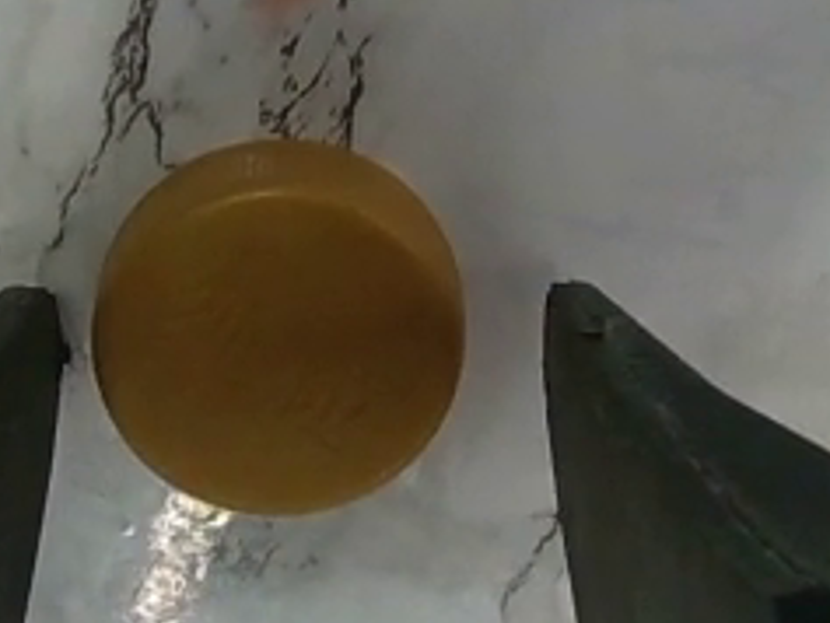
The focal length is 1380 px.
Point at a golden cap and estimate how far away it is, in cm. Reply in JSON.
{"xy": [278, 306], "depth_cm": 14.1}
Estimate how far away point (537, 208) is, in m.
0.153
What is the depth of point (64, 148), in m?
0.149
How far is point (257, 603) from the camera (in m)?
0.165
